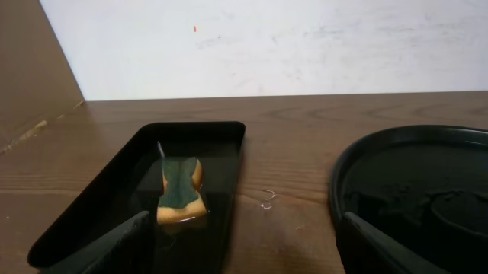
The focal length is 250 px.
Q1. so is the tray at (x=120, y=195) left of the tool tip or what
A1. yes

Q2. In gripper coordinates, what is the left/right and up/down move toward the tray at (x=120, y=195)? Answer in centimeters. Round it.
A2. 18 left / 16 down

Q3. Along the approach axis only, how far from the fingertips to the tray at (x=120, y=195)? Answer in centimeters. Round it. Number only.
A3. 21

